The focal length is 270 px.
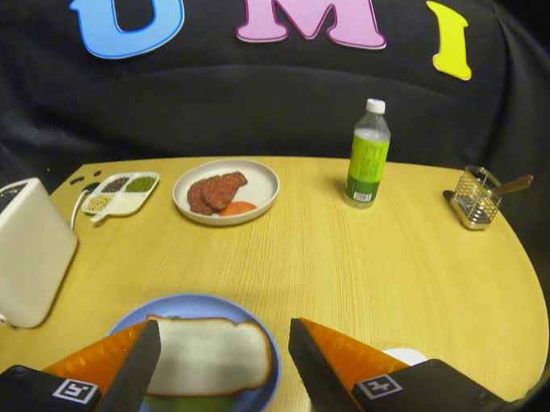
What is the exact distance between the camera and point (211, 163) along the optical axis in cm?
55.6

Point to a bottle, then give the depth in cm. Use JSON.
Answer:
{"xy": [368, 155], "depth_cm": 40.2}

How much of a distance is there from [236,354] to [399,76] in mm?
722

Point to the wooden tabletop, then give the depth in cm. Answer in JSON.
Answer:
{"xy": [349, 269], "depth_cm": 35.2}

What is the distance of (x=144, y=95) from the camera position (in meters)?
0.562

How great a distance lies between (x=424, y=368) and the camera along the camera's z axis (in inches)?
2.75

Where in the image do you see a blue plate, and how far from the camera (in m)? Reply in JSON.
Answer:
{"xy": [260, 398], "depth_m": 0.186}

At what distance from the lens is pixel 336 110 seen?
23.93 inches

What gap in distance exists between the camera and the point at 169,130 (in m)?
0.635

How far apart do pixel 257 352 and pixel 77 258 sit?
1.155 ft

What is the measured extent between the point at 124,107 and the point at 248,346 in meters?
0.691

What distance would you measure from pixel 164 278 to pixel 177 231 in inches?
4.37

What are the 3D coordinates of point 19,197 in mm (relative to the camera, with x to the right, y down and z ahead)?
(-338, -22, 233)

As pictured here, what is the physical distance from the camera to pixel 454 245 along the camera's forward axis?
381 millimetres

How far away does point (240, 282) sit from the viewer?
33.5 centimetres

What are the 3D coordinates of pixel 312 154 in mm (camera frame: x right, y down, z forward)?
(101, -156, 687)

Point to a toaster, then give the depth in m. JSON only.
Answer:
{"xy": [11, 252], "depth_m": 0.199}

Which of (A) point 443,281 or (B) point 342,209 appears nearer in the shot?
(A) point 443,281

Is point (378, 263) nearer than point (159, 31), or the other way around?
point (378, 263)

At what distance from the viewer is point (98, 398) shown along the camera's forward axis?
0.048 metres

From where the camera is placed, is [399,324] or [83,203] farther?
[83,203]
